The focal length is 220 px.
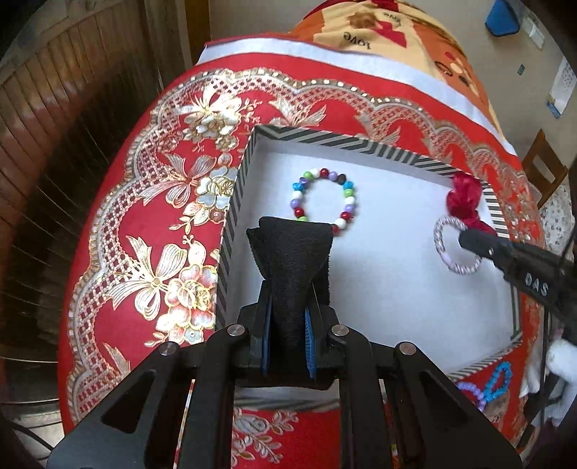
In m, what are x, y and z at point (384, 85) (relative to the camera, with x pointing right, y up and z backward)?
(0.149, 0.226, -0.253)

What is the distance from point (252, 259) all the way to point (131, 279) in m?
0.111

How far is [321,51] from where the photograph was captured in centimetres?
25.1

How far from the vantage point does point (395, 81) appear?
0.253 metres

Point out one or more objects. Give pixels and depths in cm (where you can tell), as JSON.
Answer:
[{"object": "blue bead bracelet", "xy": [498, 378]}, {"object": "red bow", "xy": [465, 202], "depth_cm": 20.0}, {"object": "red cloth", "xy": [144, 216], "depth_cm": 18.1}, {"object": "wooden shutter wall", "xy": [53, 108]}, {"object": "chair", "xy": [545, 169]}, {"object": "grey braided bracelet", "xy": [456, 249]}]

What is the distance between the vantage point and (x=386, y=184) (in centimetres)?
22.0

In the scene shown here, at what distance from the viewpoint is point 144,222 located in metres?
0.179

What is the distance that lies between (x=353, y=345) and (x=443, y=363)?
175 mm

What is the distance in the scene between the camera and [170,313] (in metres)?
0.151

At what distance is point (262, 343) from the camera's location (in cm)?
7.0

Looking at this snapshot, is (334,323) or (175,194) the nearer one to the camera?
(334,323)

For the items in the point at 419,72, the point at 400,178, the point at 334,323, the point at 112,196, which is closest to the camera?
the point at 334,323

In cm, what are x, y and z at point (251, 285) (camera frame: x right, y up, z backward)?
(-2.6, -3.7, -16.4)

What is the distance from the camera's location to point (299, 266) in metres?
0.110

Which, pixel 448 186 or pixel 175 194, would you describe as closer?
pixel 175 194

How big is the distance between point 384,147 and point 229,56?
0.264 metres

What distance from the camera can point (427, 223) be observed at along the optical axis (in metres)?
0.207
